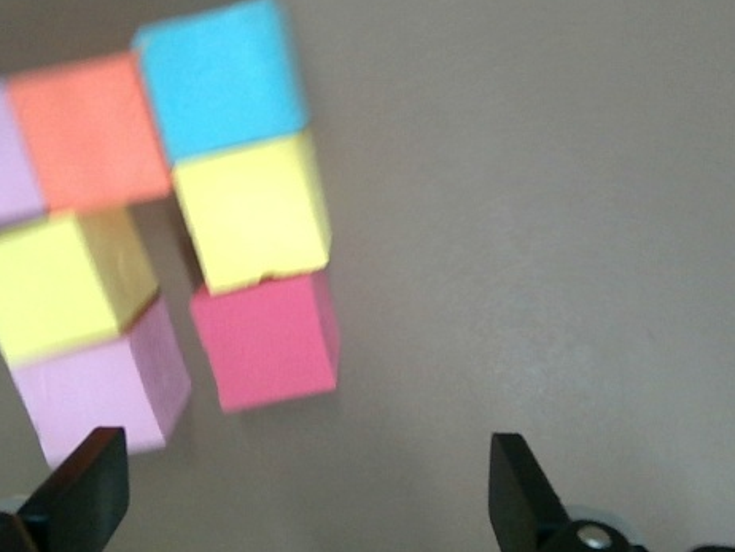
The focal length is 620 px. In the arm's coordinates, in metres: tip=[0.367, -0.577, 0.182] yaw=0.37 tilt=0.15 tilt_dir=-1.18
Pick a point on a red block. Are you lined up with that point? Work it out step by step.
Red block: pixel (269, 341)
Where the gripper would land: (328, 270)
Gap right in the picture: about -0.028 m
Gap up in the picture: about -0.021 m
Picture right, in the arm's axes = (cos(yaw), sin(yaw)) = (cos(0.37), sin(0.37)) = (0.932, 0.362)
Picture up, in the arm's axes = (-sin(yaw), cos(yaw)) = (-0.362, 0.932)
Move = gap right * picture right + gap up * picture up = -0.028 * (0.932, 0.362) + (-0.021) * (-0.362, 0.932) = (-0.018, -0.030) m
Target = tip + move = (0.367, -0.577) + (-0.018, -0.030) = (0.349, -0.607) m
Distance to move = sqrt((-0.018)^2 + (-0.030)^2) = 0.035 m
Lined up (within 0.02 m)? 0.035 >= 0.02, so no
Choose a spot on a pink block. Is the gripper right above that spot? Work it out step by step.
Pink block: pixel (102, 388)
Where the gripper would land: (328, 270)
Gap right in the picture: about -0.112 m
Gap up in the picture: about -0.045 m
Picture right, in the arm's axes = (cos(yaw), sin(yaw)) = (cos(0.37), sin(0.37)) = (0.932, 0.362)
Picture up, in the arm's axes = (-sin(yaw), cos(yaw)) = (-0.362, 0.932)
Move = gap right * picture right + gap up * picture up = -0.112 * (0.932, 0.362) + (-0.045) * (-0.362, 0.932) = (-0.088, -0.082) m
Target = tip + move = (0.367, -0.577) + (-0.088, -0.082) = (0.279, -0.659) m
Distance to move = sqrt((-0.088)^2 + (-0.082)^2) = 0.120 m
Lined up (within 0.02 m)? 0.120 >= 0.02, so no
